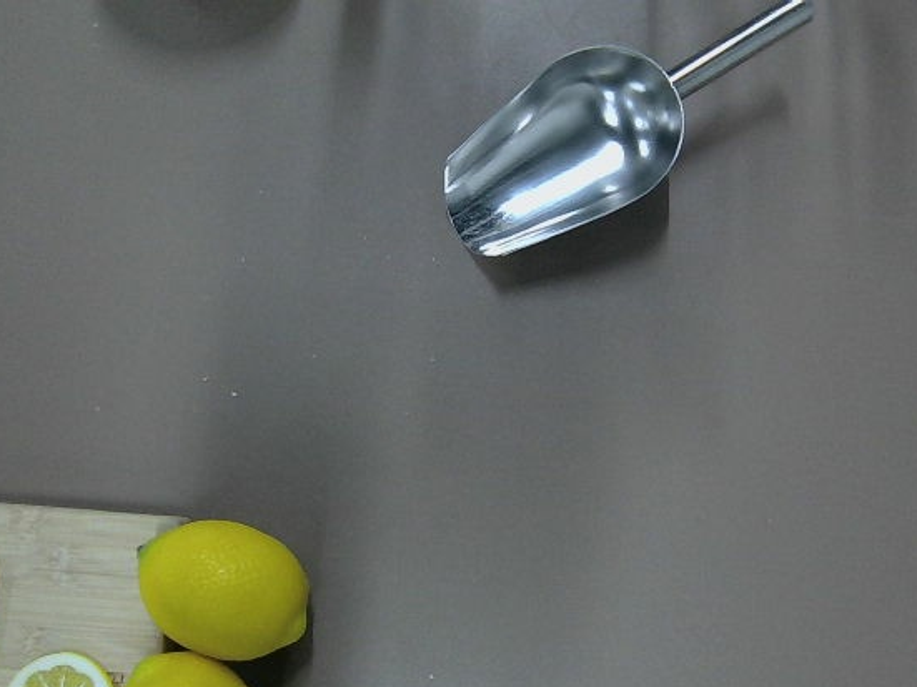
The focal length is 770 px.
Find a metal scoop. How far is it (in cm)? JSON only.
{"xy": [588, 140], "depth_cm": 46.1}
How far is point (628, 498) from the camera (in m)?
0.451
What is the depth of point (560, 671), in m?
0.434
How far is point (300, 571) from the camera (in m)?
0.412
